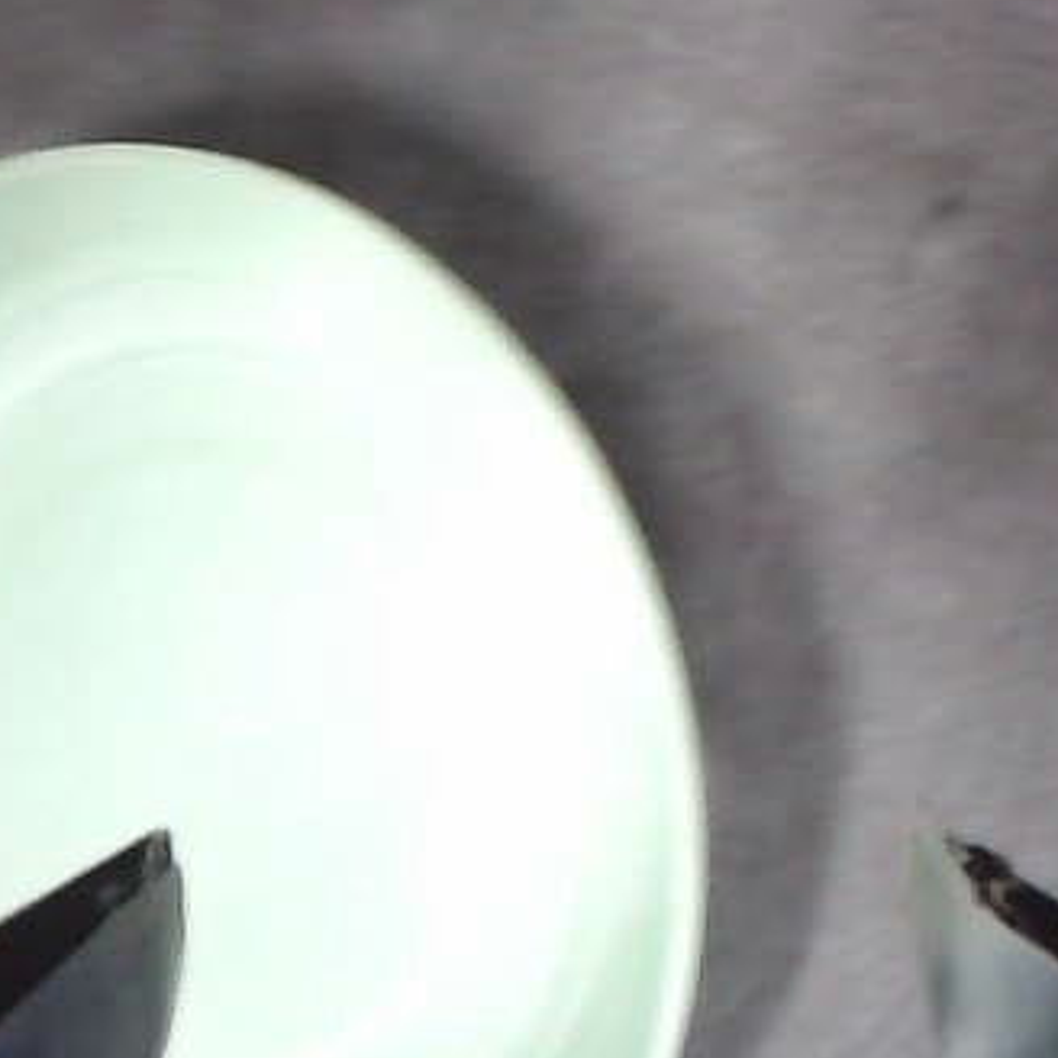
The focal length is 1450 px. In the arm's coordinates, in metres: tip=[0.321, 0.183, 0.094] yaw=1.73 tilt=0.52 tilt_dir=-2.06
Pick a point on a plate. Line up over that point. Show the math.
Plate: at (130, 498)
Spot straight below the gripper: (791, 734)
Gap right in the image ≈ -0.116 m
Gap up in the image ≈ 0.032 m
Image right, in the arm's axes = (cos(yaw), sin(yaw)) = (cos(1.73), sin(1.73)) = (-0.159, 0.987)
Image up, in the arm's axes = (-sin(yaw), cos(yaw)) = (-0.987, -0.159)
Move = gap right × image right + gap up × image up = -0.116 × (-0.159, 0.987) + 0.032 × (-0.987, -0.159) = (-0.013, -0.120) m
Goal = tip + move = (0.321, 0.183) + (-0.013, -0.120) = (0.308, 0.063) m
Length of the move = √((-0.013)² + (-0.120)²) = 0.121 m
Lined up before moving (within 0.02 m)? 0.121 ≥ 0.02, so no
